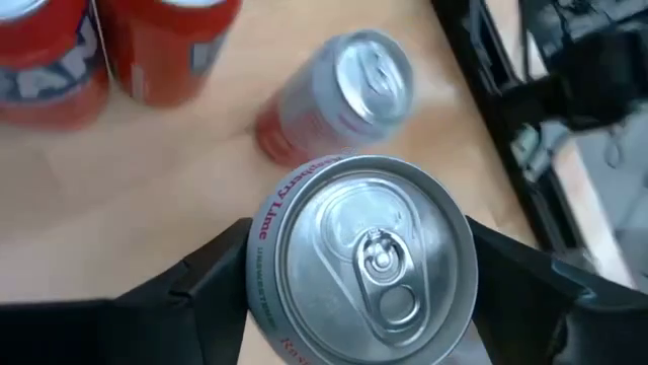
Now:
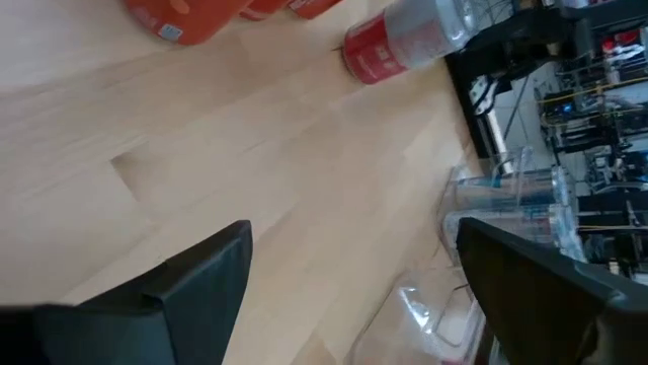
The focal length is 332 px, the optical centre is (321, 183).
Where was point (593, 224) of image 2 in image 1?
out of view
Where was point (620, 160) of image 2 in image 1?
out of view
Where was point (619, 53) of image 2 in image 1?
out of view
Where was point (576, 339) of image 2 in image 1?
on the gripper
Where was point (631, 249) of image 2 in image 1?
out of view
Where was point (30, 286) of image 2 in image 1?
out of view
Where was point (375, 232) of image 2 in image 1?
out of view
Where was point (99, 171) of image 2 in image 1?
out of view
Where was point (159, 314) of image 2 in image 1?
on the gripper
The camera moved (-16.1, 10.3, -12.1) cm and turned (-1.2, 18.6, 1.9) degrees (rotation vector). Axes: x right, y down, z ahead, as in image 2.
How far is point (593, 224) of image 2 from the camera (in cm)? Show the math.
Match in image 1: out of view, so can't triangulate
Depth ≈ 346.3 cm
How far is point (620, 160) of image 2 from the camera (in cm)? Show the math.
Match in image 1: out of view, so can't triangulate
Depth ≈ 338.0 cm
